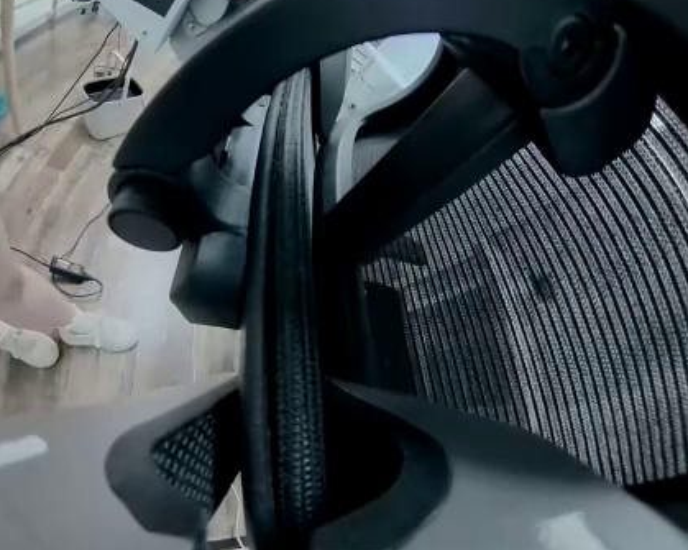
1. Where along the depth axis is pixel x=289, y=432, counting from the camera? A rough figure will do.
7cm
2. Looking at this photo, is pixel x=127, y=365 or pixel x=184, y=355 farther from where the picture was taken?
Pixel x=184, y=355
3. What is the distance between the camera and pixel x=76, y=243? A rough figure will do.
61cm
4. Tell me the distance from the viewpoint to pixel x=148, y=347. A rough figure will do.
73cm
